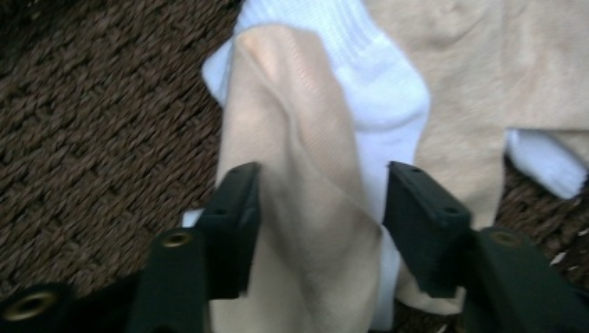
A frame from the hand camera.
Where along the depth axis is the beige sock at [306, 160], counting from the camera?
3.4 inches.
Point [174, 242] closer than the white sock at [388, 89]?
Yes.
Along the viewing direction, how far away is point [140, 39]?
5.5 inches.
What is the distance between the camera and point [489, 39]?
4.9 inches.
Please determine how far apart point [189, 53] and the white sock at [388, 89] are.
3.6 inches.
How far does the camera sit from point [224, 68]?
4.8 inches.
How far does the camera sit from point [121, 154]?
5.3 inches.
